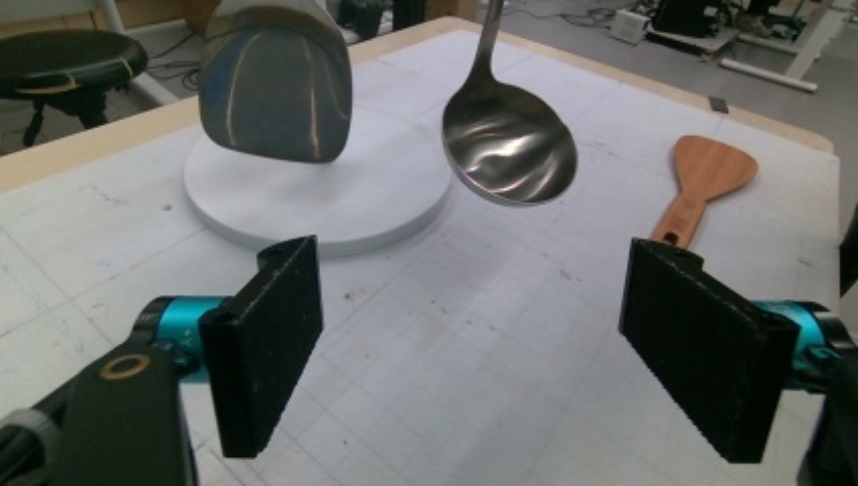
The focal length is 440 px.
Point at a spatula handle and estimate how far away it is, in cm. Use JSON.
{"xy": [676, 225], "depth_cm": 34.0}
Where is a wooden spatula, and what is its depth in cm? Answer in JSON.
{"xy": [717, 167], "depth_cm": 41.8}
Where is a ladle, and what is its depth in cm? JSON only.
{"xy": [508, 136], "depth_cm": 21.3}
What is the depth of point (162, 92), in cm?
163.5
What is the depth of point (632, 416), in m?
0.229
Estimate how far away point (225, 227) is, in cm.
28.9
